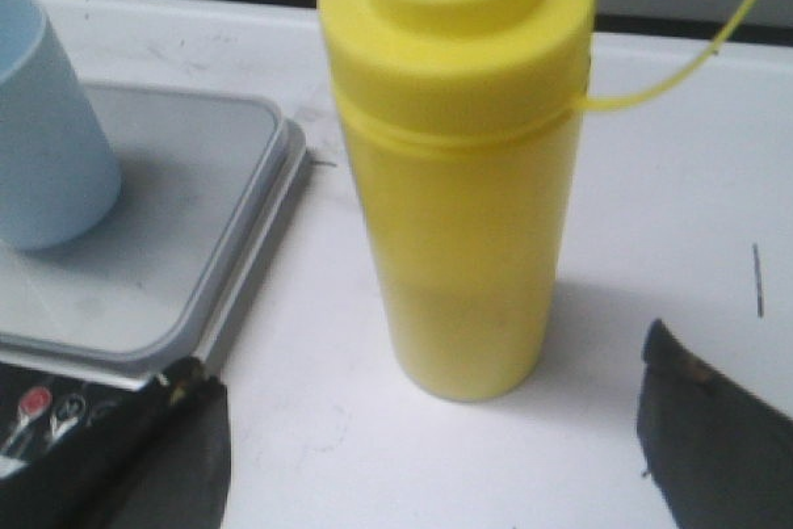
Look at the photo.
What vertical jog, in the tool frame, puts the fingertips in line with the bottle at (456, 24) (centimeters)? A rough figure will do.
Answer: up: 6 centimeters
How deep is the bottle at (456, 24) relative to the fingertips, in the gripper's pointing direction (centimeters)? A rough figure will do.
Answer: about 3 centimeters
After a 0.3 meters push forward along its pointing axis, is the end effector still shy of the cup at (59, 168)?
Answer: no
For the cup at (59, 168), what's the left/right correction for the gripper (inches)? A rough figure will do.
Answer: left: 5 inches
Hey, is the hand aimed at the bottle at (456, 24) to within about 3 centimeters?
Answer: no
